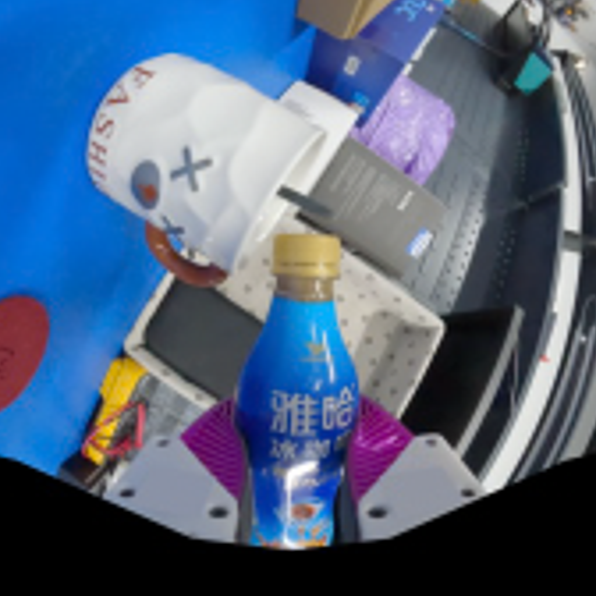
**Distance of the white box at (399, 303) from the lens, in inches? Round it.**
The depth is 20 inches.

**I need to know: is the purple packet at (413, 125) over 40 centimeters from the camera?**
Yes.

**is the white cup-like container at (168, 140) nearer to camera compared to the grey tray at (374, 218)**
Yes.

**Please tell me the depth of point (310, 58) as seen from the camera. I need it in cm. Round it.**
Approximately 38 centimeters.

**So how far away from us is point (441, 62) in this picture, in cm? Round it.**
About 104 centimeters from the camera.

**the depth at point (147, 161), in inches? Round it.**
About 5 inches from the camera.

